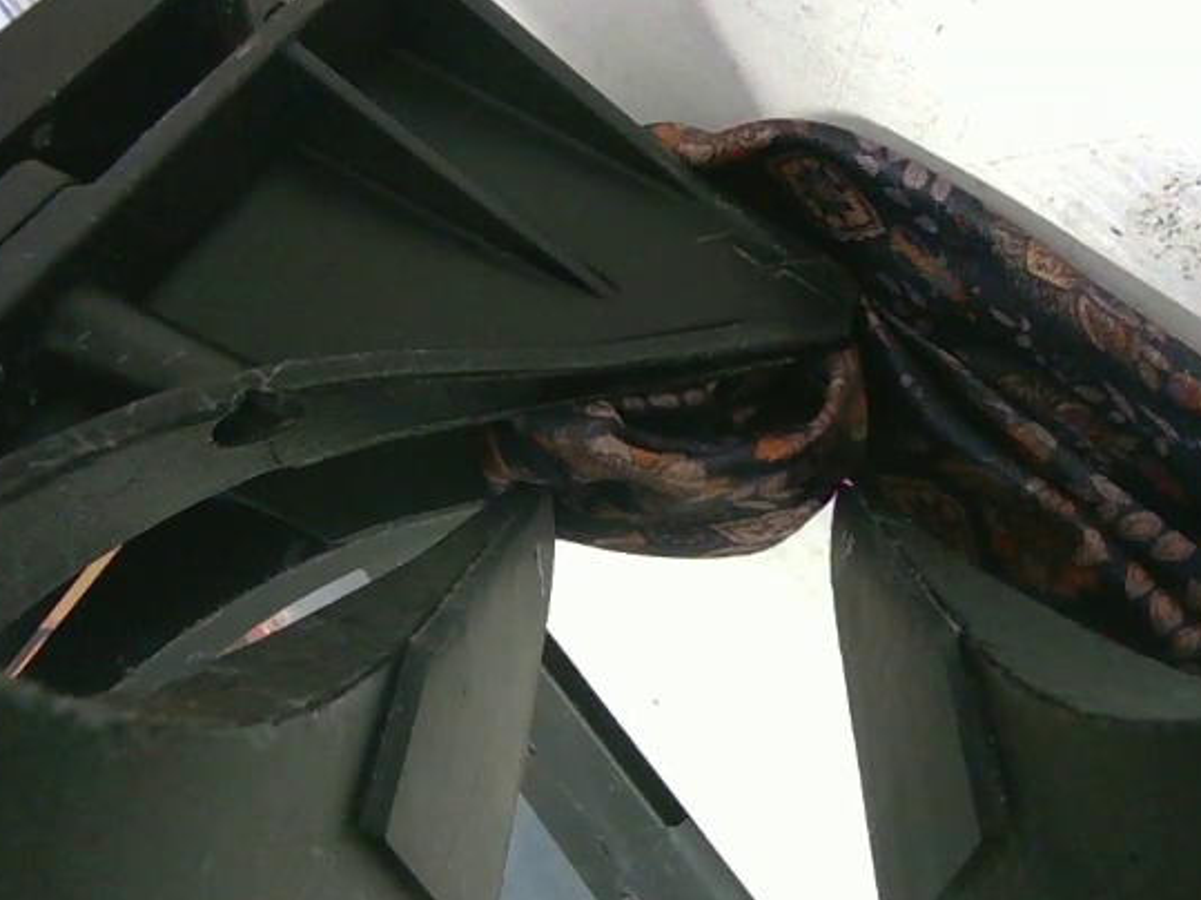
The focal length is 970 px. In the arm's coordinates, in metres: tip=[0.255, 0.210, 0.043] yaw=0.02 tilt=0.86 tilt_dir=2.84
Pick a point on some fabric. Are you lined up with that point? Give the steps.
Fabric: pixel (1026, 422)
Where the gripper would land if lowered straight down: (688, 504)
Gap right in the picture ~ 0.039 m
Gap up in the picture ~ 0.025 m
Picture right, in the arm's axes = (cos(yaw), sin(yaw)) = (cos(0.02), sin(0.02)) = (1.000, 0.020)
Picture up, in the arm's axes = (-sin(yaw), cos(yaw)) = (-0.020, 1.000)
Move = gap right * picture right + gap up * picture up = 0.039 * (1.000, 0.020) + 0.025 * (-0.020, 1.000) = (0.038, 0.026) m
Goal = tip + move = (0.255, 0.210) + (0.038, 0.026) = (0.293, 0.236) m
Distance to move = sqrt(0.038**2 + 0.026**2) = 0.046 m
Lined up (within 0.02 m)? 0.046 >= 0.02, so no
